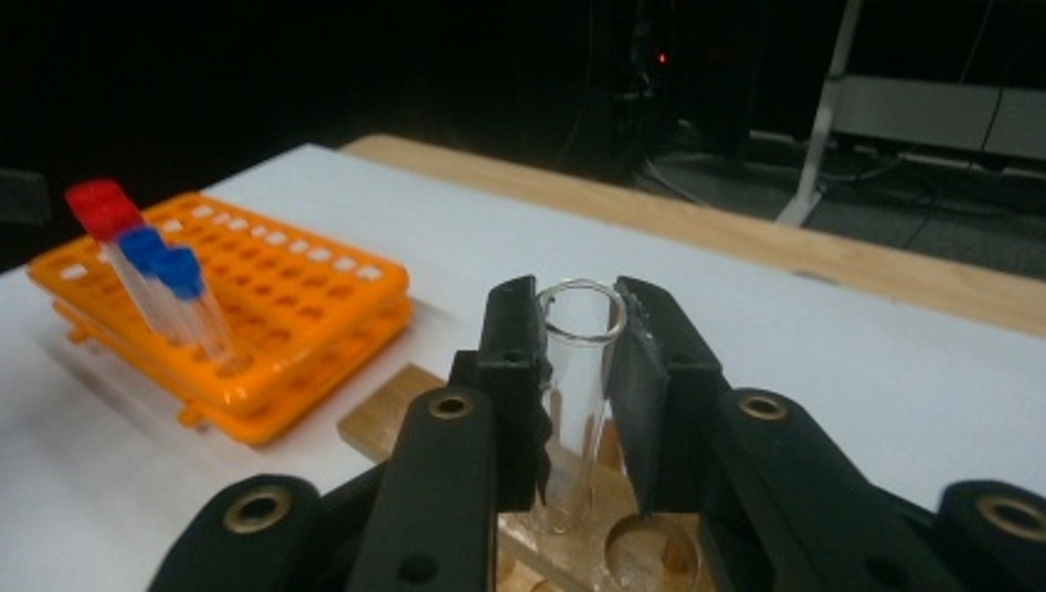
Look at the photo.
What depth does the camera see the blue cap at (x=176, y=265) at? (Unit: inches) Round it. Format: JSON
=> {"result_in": 8}
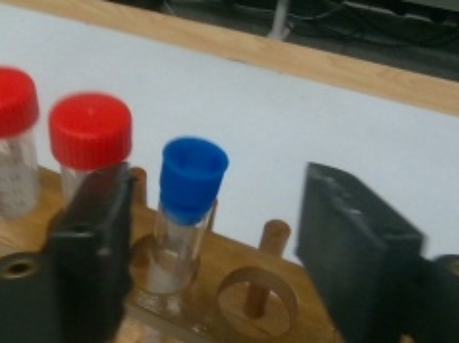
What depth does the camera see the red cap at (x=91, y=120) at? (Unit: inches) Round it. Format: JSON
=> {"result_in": 4}
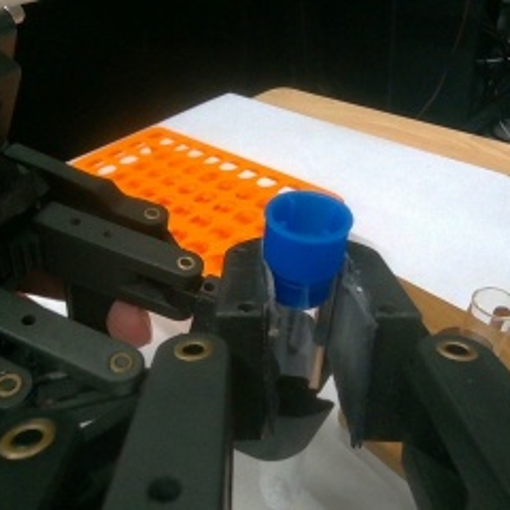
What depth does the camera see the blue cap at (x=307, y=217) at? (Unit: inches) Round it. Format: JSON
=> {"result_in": 3}
